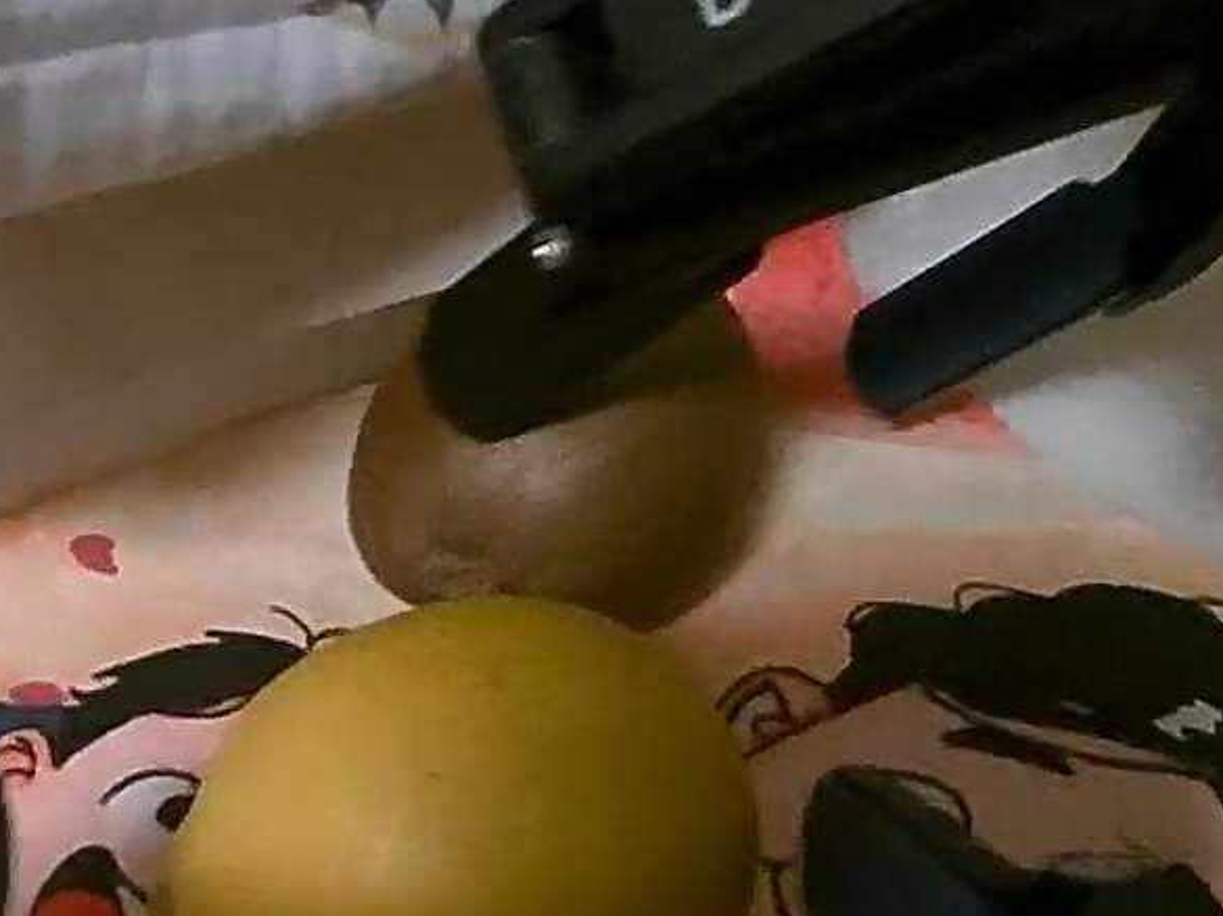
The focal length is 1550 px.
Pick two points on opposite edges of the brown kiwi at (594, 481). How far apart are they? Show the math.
Real size ≈ 6.5 cm
Endpoints: (350, 525), (780, 448)
Size in the image = √((780 − 350)² + (525 − 448)²) = 437 px
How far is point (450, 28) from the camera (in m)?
0.19
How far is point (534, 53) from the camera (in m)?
0.13
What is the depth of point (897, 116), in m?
0.13
